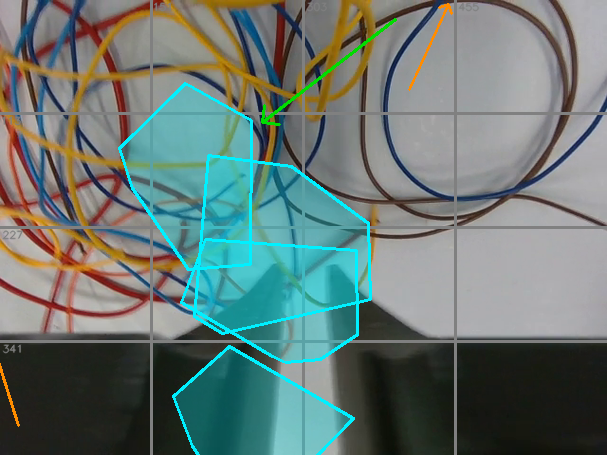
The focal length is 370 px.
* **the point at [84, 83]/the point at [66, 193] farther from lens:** the point at [66, 193]
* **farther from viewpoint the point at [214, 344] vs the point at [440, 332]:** the point at [440, 332]
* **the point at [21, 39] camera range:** 15.3 cm
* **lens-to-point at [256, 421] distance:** 8.1 cm
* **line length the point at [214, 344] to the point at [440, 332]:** 15.0 cm
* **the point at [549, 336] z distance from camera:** 18.2 cm
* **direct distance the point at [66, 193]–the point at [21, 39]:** 6.8 cm
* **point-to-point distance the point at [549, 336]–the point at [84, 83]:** 24.6 cm
